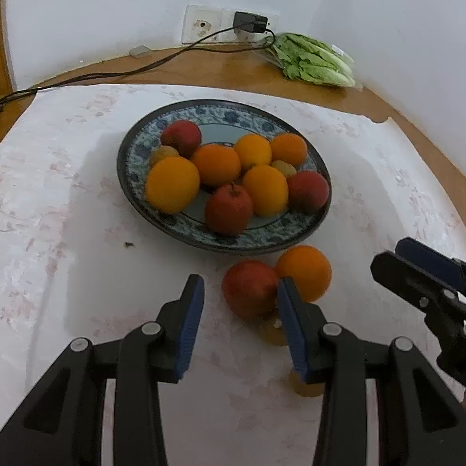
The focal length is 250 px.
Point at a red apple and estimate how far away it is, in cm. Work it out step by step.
Position in the image: (250, 282)
Edge pixels: (238, 262), (265, 313)
Size in pixels = √((265 - 238)² + (313 - 262)²) = 58 px
Actual size ≈ 3.1 cm
Depth = focal length × actual size / size in pixels = 250 × 3.1 / 58 = 13.4 cm
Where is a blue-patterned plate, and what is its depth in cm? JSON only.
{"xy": [223, 122], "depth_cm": 23.4}
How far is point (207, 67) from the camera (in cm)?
34.7
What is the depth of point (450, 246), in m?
0.227
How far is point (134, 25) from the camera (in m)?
0.301
